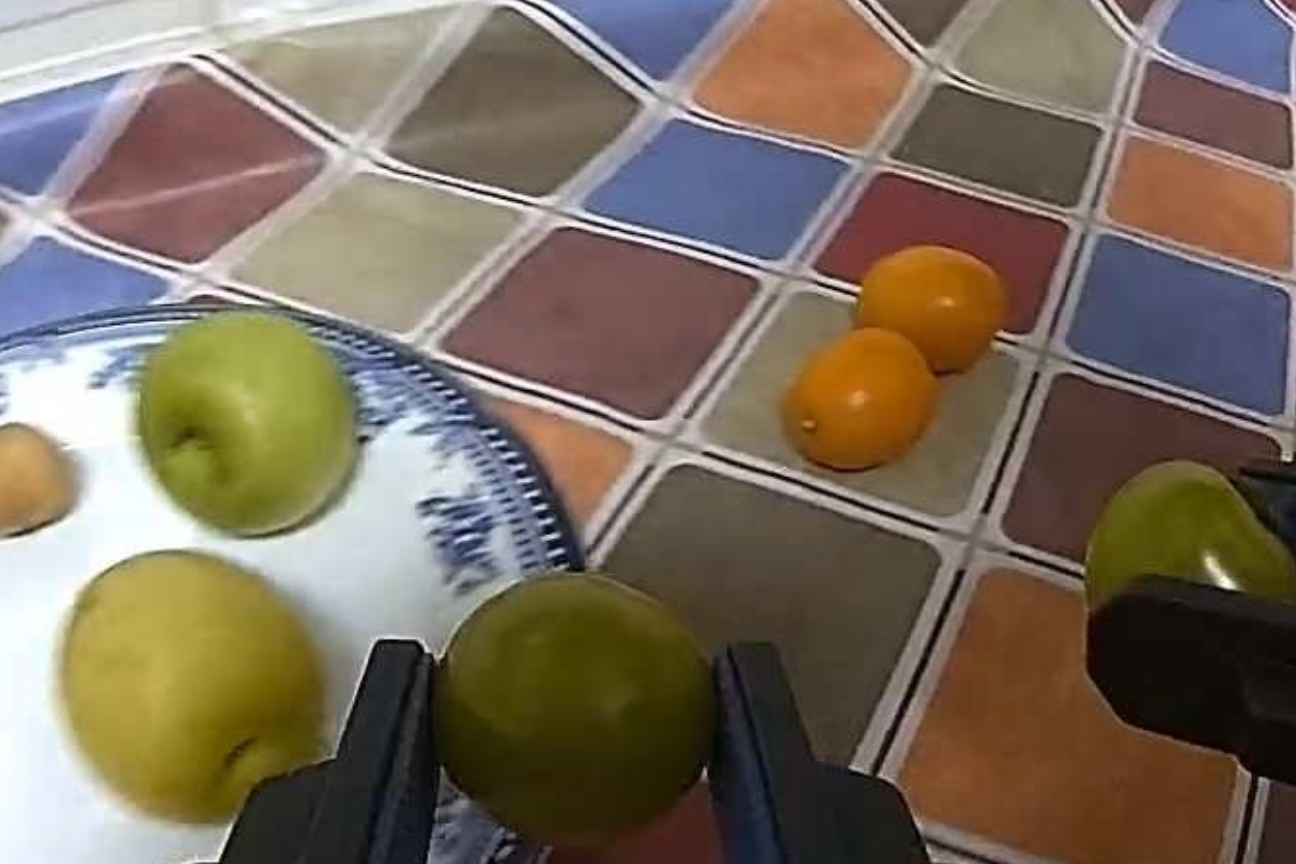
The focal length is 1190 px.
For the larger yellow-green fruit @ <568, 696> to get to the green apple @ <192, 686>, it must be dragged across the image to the left.
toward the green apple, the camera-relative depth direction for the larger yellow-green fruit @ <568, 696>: farther
